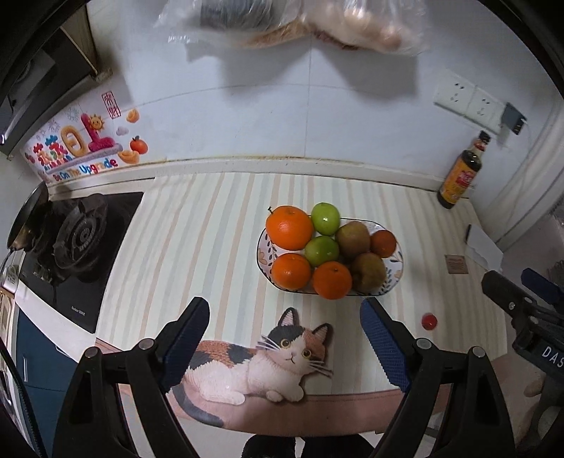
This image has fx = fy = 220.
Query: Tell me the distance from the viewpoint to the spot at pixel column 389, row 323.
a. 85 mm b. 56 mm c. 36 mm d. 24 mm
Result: a
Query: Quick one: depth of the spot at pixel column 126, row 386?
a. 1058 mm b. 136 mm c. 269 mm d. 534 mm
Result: c
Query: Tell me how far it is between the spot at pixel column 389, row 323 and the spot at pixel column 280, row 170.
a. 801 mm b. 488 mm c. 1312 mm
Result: b
